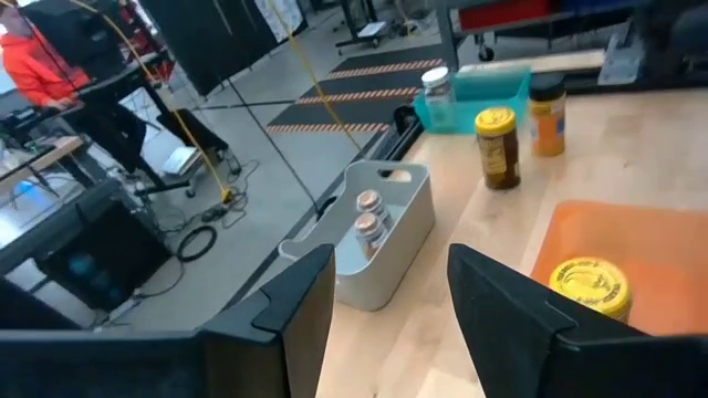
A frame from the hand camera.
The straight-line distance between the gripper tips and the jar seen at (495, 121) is 39.9 centimeters.
